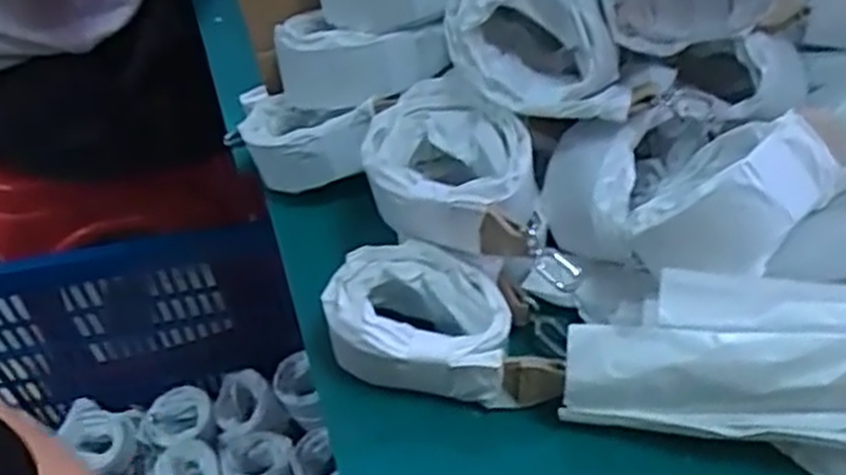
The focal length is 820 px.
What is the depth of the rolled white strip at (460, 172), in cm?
49.6
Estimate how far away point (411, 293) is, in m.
0.449
